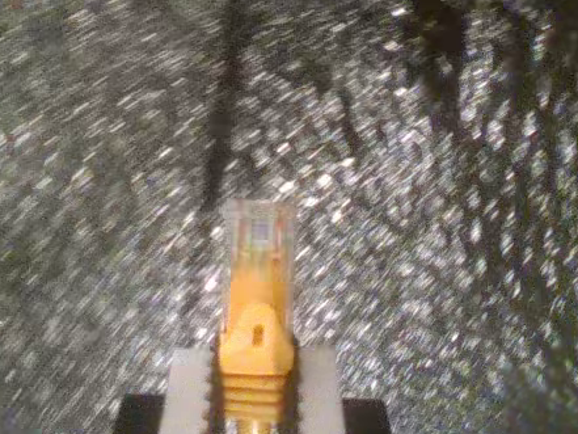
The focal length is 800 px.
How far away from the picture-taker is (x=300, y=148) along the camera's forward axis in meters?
0.238

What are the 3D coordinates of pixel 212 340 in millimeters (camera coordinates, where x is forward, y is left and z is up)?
(268, 25, -41)

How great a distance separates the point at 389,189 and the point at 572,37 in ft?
0.219

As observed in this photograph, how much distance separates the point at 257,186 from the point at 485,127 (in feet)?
0.230

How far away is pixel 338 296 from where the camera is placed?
26.6 cm

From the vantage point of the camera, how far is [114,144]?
0.767 feet

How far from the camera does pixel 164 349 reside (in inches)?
10.71

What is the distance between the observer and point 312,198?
247mm

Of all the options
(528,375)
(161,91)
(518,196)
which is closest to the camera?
(161,91)

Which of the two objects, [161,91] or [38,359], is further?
[38,359]

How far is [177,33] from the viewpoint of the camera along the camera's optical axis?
218 mm

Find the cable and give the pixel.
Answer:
(256,401)

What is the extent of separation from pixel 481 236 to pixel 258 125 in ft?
0.266

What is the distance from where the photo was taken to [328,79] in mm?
227

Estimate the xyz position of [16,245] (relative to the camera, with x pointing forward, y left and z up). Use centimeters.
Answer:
(24.9, 8.5, -0.9)

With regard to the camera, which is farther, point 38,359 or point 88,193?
point 38,359

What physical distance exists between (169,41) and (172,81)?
1.2 centimetres

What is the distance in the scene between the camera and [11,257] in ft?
0.822
